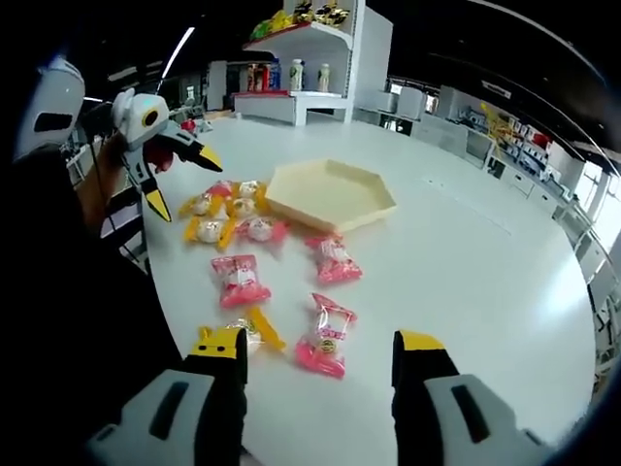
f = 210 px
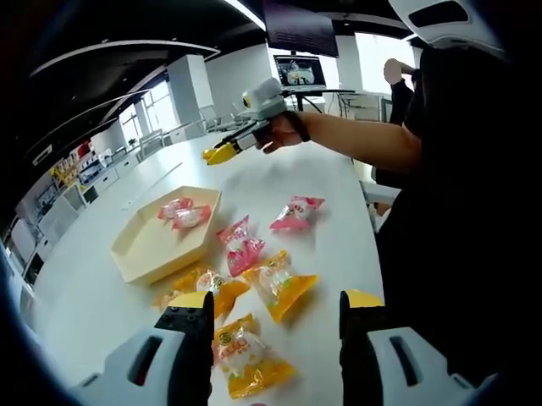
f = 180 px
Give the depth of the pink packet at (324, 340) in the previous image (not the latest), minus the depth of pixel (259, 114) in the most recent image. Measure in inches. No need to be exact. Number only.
-6

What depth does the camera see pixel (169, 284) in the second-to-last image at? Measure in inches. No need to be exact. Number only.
7

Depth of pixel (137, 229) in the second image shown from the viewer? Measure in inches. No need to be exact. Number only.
10

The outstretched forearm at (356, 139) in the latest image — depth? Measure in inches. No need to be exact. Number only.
12

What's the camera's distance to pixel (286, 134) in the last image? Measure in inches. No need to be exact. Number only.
14

